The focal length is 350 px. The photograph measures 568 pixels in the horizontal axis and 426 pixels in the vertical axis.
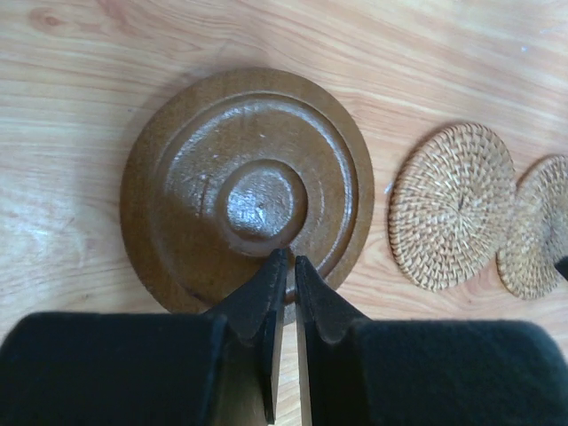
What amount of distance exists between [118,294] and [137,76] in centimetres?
8.1

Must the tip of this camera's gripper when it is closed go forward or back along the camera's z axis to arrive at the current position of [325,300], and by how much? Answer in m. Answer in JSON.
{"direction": "back", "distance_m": 0.059}

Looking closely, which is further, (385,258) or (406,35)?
(385,258)

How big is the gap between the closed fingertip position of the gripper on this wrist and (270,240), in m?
0.011

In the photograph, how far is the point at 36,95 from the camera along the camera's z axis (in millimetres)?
110

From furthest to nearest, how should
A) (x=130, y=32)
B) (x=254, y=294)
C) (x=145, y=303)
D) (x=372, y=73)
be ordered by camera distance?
(x=372, y=73) > (x=145, y=303) > (x=130, y=32) > (x=254, y=294)

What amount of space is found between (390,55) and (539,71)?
0.397 feet

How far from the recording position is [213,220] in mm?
138

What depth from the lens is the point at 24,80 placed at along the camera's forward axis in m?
0.108

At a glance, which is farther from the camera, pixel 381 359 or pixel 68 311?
pixel 68 311

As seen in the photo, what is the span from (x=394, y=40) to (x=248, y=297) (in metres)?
0.142

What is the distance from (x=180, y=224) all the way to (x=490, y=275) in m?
0.212

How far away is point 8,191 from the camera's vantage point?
0.112 m

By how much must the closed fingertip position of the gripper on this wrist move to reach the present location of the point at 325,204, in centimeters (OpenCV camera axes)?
(1.7, -2.4, 0.6)

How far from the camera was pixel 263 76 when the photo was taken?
13.4cm

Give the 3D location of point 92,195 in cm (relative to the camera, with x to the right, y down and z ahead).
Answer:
(-7.0, -0.7, 12.3)

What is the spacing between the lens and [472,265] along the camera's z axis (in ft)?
0.713

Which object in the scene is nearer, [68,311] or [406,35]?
[68,311]

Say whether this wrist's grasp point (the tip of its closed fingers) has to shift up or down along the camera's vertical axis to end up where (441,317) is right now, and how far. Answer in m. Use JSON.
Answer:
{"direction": "down", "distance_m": 0.047}

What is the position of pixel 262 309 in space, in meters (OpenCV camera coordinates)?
(-0.007, 0.022, 0.083)

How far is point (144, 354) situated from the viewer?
3.1cm

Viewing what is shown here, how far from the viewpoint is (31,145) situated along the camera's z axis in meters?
0.112

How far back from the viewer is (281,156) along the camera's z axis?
0.144m

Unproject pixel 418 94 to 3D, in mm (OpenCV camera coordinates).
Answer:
(67, -63, 178)

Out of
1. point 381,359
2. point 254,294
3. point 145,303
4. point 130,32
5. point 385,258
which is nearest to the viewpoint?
point 381,359

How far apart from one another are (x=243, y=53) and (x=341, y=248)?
9.4 cm

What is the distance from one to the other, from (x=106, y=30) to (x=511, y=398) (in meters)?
0.140
